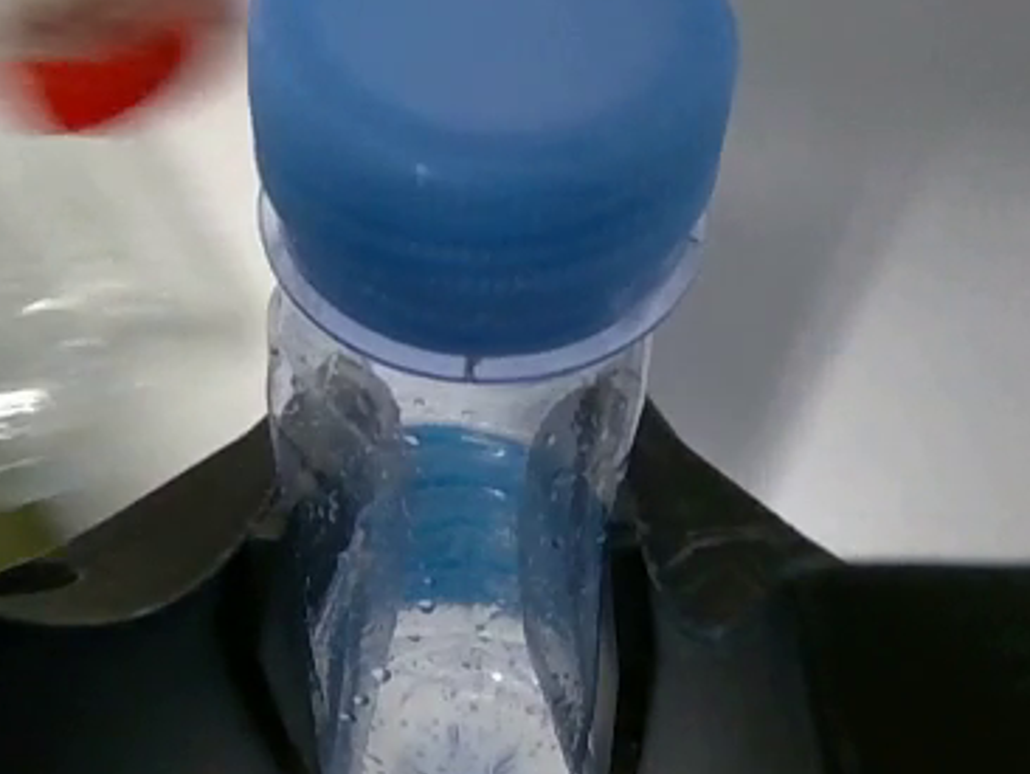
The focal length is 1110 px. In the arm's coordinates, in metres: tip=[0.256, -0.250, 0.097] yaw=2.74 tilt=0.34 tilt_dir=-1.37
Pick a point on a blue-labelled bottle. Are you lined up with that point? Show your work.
Blue-labelled bottle: at (493, 57)
Where the gripper would land: (582, 90)
Gap right in the picture ≈ 0.014 m (measured in the arm's xy plane; from this camera angle, the point appears left of the landing spot)
Gap up in the picture ≈ 0.068 m
Picture right, in the arm's axes = (cos(yaw), sin(yaw)) = (cos(2.74), sin(2.74)) = (-0.920, 0.391)
Picture up, in the arm's axes = (-sin(yaw), cos(yaw)) = (-0.391, -0.920)
Move = gap right × picture right + gap up × picture up = 0.014 × (-0.920, 0.391) + 0.068 × (-0.391, -0.920) = (-0.039, -0.057) m
New position = tip + move = (0.256, -0.250) + (-0.039, -0.057) = (0.217, -0.307) m
Length of the move = √((-0.039)² + (-0.057)²) = 0.069 m
Lined up (within 0.02 m)? 0.069 ≥ 0.02, so no
